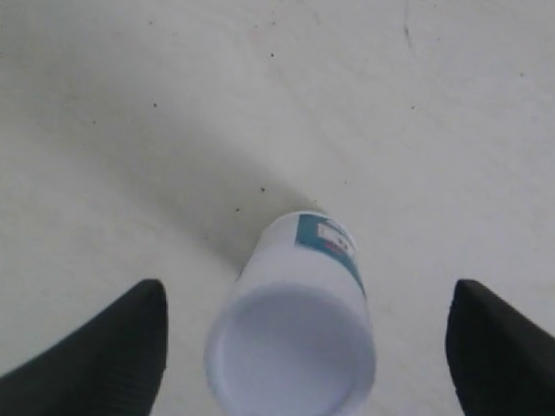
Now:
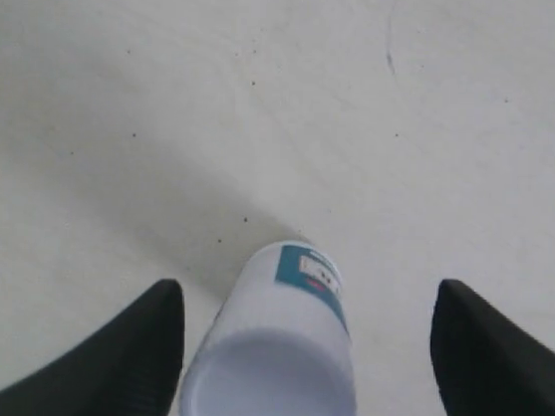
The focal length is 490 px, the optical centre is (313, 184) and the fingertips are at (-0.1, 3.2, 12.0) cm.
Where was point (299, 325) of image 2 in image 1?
[321, 281]
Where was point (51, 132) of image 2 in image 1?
[72, 102]
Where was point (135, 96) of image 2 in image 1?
[154, 66]
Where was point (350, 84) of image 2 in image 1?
[367, 56]
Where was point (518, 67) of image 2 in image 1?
[534, 42]
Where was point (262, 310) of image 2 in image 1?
[285, 267]
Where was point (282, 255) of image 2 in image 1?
[300, 222]
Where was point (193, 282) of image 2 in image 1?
[212, 249]
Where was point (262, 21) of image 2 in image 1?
out of view
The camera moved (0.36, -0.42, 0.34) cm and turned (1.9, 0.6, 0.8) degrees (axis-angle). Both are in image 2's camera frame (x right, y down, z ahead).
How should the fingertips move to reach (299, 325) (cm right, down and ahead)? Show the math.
In image 1: (321, 281)
Lens distortion: small
Without the rotation = (321, 281) rotated by (-1.9, -0.6, -0.8) degrees = (317, 298)
Disparity in y = 298 - 325 = -27 px
Pixels from centre = 298 - 184 = 114 px
Depth = (focal length · move down - pixels from centre · move ahead) / disparity = (490 · (-0.42) - 114 · 0.34) / (-27) = (-205.8 - 38.76) / (-27) = -244.56 / (-27) = 9.1 cm
Right of the camera = (x - centre x) · depth / focal length = (299 - 313) · 9.1 / 490 = -0.3 cm
Down from the camera = (y - centre y) · depth / focal length = (325 - 184) · 9.1 / 490 = 2.6 cm
From the fingertips = (right, down, depth) - fingertips = (-0.3, 2.6, 9.1) - (-0.1, 3.2, 12.0) = (-0.2, -0.6, -2.9) cm
Between the fingers? maybe
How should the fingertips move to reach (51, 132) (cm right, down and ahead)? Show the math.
In image 1: (72, 102)
Lens distortion: small
Without the rotation = (72, 102) rotated by (-1.9, -0.6, -0.8) degrees = (66, 122)
Disparity in x = 66 - 51 = 15 px
Pixels from centre = 66 - 313 = -247 px
Depth = (focal length · move right - pixels from centre · move ahead) / disparity = (490 · 0.36 - (-247) · 0.34) / 15 = (176.4 - (-83.98)) / 15 = 260.38 / 15 = 17.4 cm
Right of the camera = (x - centre x) · depth / focal length = (51 - 313) · 17.4 / 490 = -9.3 cm
Down from the camera = (y - centre y) · depth / focal length = (132 - 184) · 17.4 / 490 = -1.8 cm
From the fingertips = (right, down, depth) - fingertips = (-9.3, -1.8, 17.4) - (-0.1, 3.2, 12.0) = (-9.2, -5.0, 5.4) cm
Between the fingers? no
